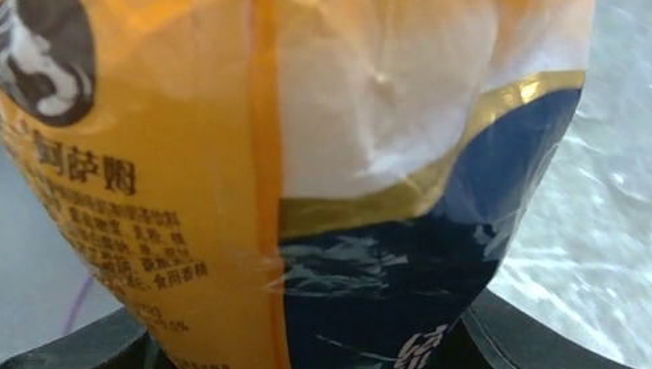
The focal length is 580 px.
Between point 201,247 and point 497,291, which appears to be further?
point 497,291

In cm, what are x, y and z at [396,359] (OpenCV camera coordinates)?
(1.0, 2.5, 8.2)

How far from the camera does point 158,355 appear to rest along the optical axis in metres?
0.09

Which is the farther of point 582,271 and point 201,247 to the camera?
point 582,271

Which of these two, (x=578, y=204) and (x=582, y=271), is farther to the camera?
(x=578, y=204)

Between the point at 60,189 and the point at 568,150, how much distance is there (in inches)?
22.38

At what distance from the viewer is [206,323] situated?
0.07m

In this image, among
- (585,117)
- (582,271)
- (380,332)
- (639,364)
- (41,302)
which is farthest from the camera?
(41,302)

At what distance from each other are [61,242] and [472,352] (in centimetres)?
65.3

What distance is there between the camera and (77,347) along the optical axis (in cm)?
8.4

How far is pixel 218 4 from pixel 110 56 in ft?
0.04

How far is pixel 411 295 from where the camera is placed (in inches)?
2.83

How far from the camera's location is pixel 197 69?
0.05 m

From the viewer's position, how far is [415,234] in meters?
0.07

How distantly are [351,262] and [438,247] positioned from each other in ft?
0.04

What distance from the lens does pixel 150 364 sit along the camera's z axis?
3.39 inches

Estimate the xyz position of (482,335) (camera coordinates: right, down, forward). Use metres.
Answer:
(0.024, 0.023, 0.087)

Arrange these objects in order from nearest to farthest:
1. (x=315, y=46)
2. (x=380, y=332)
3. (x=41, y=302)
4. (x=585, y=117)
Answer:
(x=315, y=46)
(x=380, y=332)
(x=585, y=117)
(x=41, y=302)

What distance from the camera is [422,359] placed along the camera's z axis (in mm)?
86

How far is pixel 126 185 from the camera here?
60 mm

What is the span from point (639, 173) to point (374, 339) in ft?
1.77

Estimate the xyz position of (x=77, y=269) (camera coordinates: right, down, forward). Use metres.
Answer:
(-0.267, 0.091, 0.630)
